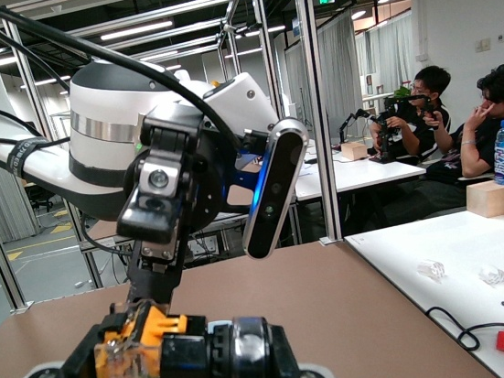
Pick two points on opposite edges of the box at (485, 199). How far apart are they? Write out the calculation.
Actual size ≈ 11.5 cm
Endpoints: (485, 182), (485, 216)
Size in pixels = 216 - 182 = 34 px
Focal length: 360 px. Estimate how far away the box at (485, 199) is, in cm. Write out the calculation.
Distance = focal length × actual size / size in pixels = 360 × 11.5 / 34 = 121.8 cm
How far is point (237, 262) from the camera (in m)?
1.234
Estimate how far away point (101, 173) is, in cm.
28.2
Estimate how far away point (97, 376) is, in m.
0.133
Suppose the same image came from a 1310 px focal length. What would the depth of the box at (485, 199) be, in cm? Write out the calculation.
Distance = focal length × actual size / size in pixels = 1310 × 11.5 / 34 = 443.1 cm
